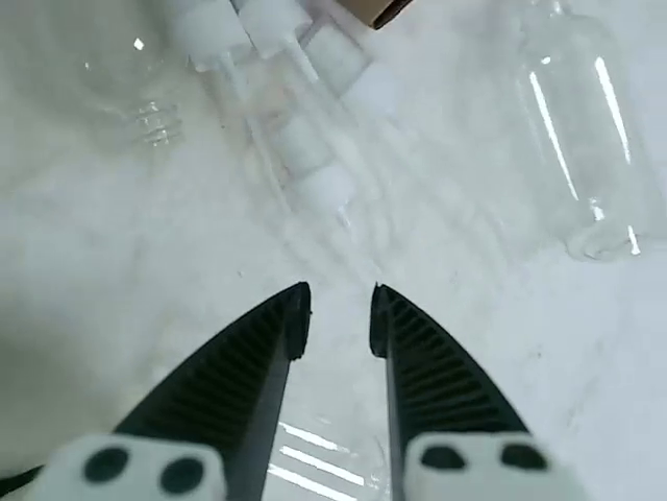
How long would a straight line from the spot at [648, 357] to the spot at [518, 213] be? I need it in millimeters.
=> 143 millimeters
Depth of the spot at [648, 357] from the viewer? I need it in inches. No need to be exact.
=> 12 inches
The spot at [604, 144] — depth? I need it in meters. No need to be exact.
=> 0.27 meters
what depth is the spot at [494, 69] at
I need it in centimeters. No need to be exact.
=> 24 centimeters
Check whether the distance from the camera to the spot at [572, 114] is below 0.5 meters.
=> Yes
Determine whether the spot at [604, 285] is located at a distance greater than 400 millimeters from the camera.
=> No
